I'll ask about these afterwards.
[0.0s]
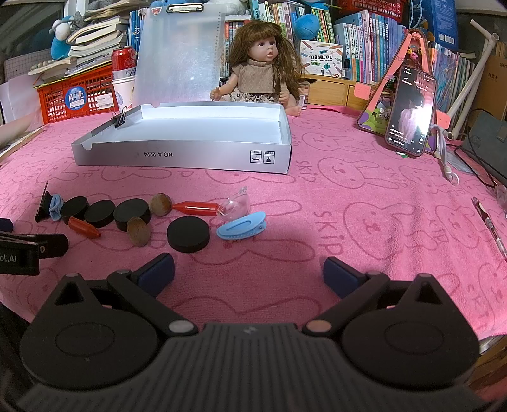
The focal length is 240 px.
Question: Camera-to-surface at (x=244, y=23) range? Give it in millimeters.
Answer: Around 476 millimeters.

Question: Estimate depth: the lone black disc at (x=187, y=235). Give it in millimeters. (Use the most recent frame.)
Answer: Its depth is about 171 millimeters.

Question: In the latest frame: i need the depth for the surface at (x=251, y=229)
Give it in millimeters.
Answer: Its depth is about 175 millimeters.

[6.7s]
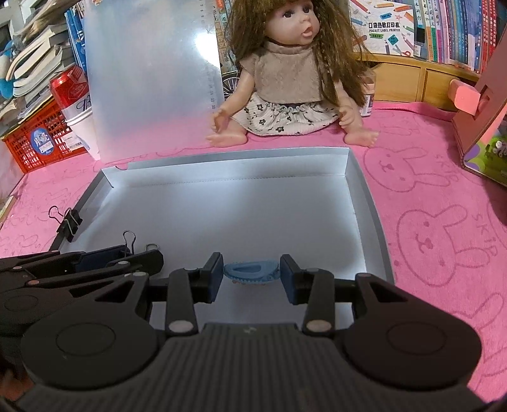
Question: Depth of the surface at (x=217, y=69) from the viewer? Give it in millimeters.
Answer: Roughly 286 millimeters.

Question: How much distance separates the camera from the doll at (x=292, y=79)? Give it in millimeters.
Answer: 265 millimeters or so.

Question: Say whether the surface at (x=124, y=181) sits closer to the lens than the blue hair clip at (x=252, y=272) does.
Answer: No.

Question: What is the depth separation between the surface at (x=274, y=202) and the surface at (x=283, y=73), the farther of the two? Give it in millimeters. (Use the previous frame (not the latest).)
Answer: Something like 258 millimeters.

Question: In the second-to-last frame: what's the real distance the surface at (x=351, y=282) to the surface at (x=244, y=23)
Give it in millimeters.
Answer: I'd say 624 millimeters.

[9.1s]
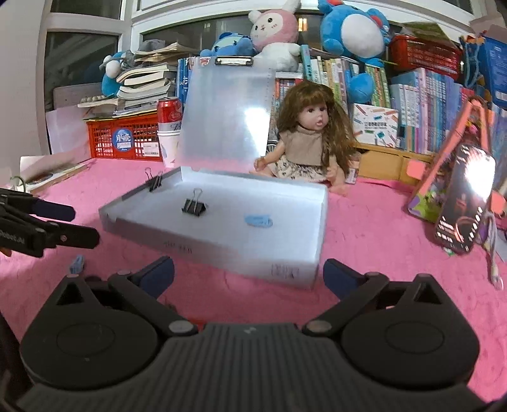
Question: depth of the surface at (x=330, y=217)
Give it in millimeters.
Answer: Close to 367 millimeters.

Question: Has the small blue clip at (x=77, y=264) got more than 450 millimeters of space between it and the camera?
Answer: No.

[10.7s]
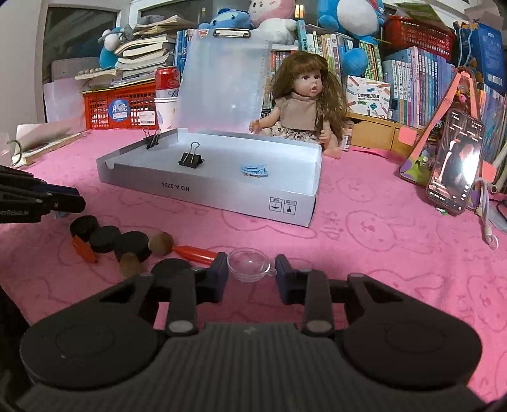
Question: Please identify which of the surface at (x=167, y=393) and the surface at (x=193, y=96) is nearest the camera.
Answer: The surface at (x=167, y=393) is in front.

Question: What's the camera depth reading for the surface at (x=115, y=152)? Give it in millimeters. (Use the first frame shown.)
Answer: The depth is 257 millimeters.

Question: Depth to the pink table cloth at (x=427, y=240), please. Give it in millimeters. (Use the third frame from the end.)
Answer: About 163 millimeters from the camera.

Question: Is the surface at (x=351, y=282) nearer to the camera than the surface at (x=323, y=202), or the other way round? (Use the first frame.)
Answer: Closer: the surface at (x=351, y=282)

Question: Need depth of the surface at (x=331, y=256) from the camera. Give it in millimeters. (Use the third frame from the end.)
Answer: Around 171 millimeters.

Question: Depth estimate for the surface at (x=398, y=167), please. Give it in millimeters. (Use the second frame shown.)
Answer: 229 millimeters from the camera.

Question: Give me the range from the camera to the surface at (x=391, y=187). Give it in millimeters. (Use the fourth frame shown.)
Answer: Looks like 350 millimeters.

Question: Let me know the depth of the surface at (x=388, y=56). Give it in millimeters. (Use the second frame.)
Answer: Depth: 274 millimeters.

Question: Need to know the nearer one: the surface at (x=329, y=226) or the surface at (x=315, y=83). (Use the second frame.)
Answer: I'd say the surface at (x=329, y=226).

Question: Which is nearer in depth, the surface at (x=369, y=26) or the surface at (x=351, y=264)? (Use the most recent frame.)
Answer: Should be the surface at (x=351, y=264).

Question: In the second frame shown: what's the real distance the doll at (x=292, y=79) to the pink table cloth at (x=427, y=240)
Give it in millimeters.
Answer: approx 237 millimeters

